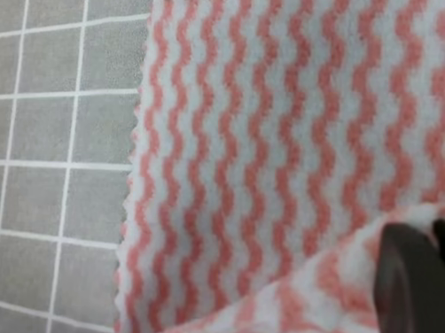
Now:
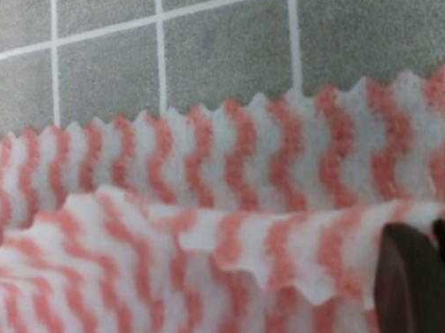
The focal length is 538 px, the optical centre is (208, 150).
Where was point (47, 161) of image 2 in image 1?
[229, 17]
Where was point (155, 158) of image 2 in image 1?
[331, 14]
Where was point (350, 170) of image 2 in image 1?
out of view
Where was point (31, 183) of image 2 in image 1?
[212, 35]
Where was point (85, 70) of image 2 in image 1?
out of view
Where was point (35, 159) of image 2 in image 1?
[217, 16]
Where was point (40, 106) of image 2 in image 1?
out of view
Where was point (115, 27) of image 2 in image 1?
out of view
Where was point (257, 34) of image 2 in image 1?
out of view
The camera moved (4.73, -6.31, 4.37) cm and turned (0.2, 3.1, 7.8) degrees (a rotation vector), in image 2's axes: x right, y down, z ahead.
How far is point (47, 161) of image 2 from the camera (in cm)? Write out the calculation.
Match in image 1: (229, 17)
Lens distortion: small
Without the rotation = (229, 17) rotated by (-0.2, -3.1, -7.8) degrees = (182, 19)
Disparity in y = 19 - 161 = -142 px
Pixels from centre = 19 - 150 = -131 px
Depth = (focal length * move down - pixels from centre * move ahead) / disparity = (538 * (-6.31) - (-131) * 4.37) / (-142) = (-3394.78 - (-572.47)) / (-142) = -2822.31 / (-142) = 19.9 cm
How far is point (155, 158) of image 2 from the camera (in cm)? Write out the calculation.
Match in image 1: (331, 14)
Lens distortion: small
Without the rotation = (331, 14) rotated by (-0.2, -3.1, -7.8) degrees = (282, 4)
Disparity in y = 4 - 158 = -154 px
Pixels from centre = 4 - 150 = -146 px
Depth = (focal length * move down - pixels from centre * move ahead) / disparity = (538 * (-6.31) - (-146) * 4.37) / (-154) = (-3394.78 - (-638.02)) / (-154) = -2756.76 / (-154) = 17.9 cm
